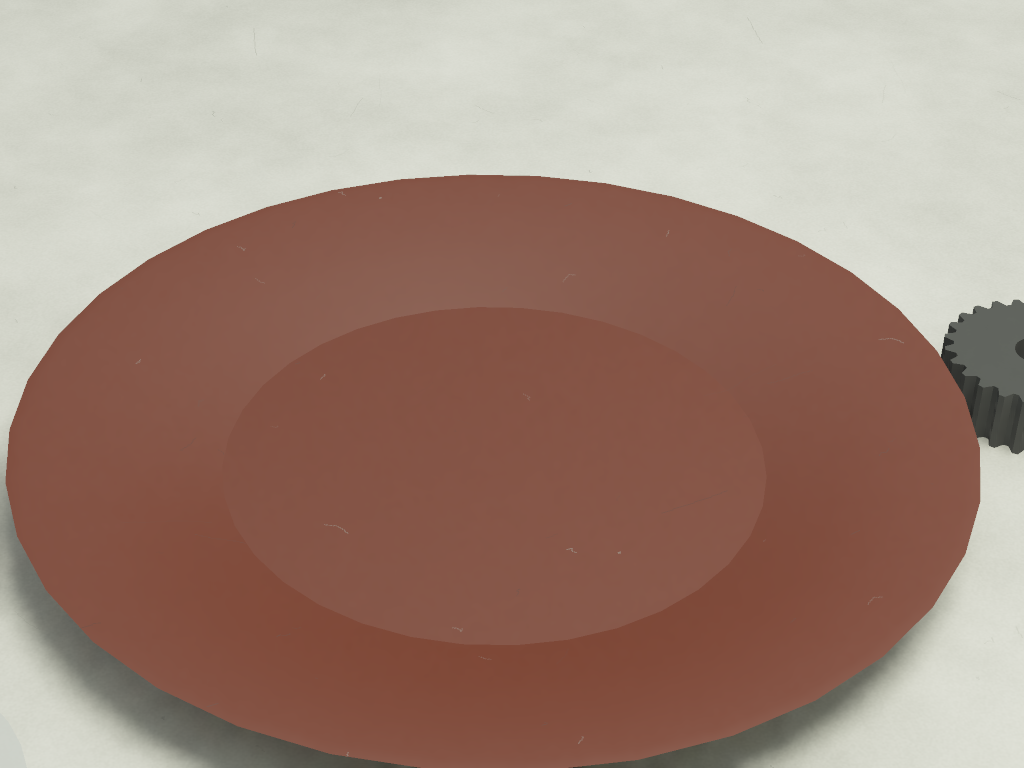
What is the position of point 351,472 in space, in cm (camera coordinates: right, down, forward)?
(-4.0, 2.2, 48.3)

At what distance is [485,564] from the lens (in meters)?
0.455

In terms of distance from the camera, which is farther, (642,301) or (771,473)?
(642,301)

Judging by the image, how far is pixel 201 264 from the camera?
21.20 inches

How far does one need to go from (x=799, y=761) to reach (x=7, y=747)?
0.169 m

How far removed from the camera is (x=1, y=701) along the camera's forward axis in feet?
1.386

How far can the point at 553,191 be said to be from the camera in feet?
1.877

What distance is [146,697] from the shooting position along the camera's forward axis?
1.391 feet

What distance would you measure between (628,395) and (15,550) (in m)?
0.163

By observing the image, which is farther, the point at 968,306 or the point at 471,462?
the point at 968,306

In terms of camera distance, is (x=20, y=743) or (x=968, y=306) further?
(x=968, y=306)

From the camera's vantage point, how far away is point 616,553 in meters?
0.459

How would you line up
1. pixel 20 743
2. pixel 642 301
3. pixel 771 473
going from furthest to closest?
pixel 642 301
pixel 771 473
pixel 20 743

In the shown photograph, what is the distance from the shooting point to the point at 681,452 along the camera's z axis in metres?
0.492

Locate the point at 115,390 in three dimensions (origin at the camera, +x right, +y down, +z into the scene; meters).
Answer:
(-0.102, 0.002, 0.494)

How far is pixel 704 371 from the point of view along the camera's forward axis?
1.708ft

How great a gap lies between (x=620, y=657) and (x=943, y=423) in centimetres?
11.4

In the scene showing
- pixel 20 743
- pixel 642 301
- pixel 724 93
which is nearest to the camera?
pixel 20 743

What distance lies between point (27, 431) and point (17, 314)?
0.270 ft

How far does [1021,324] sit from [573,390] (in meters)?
0.123

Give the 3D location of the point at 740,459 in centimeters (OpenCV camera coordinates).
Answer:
(5.8, 1.9, 49.0)

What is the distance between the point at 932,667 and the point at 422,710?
0.119 metres

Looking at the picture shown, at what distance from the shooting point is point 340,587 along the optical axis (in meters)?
0.448
